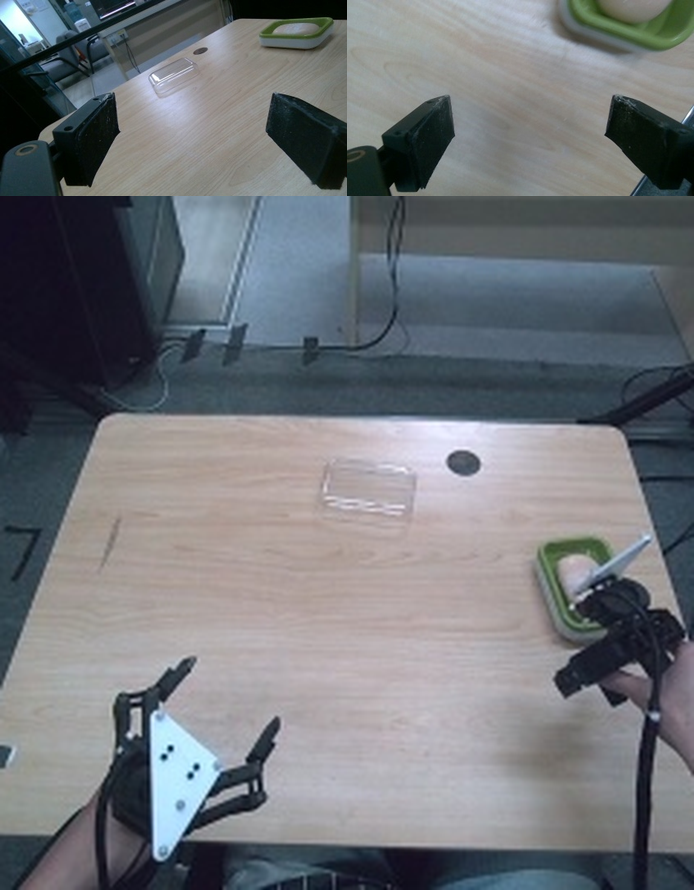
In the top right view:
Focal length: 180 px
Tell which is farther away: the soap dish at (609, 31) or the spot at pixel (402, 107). The spot at pixel (402, 107) is further away.
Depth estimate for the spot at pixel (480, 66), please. Its depth is about 157 millimetres.
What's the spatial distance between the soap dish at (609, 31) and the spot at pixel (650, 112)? Roughly 77 millimetres in a straight line.
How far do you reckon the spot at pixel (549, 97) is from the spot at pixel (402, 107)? approx 138 millimetres
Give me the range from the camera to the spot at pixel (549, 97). Somewhere near 166 millimetres.
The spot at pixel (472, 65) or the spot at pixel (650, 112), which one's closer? The spot at pixel (650, 112) is nearer the lens.
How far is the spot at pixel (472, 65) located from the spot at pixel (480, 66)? roughly 7 millimetres
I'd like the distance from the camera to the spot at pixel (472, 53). Looks like 154 millimetres.
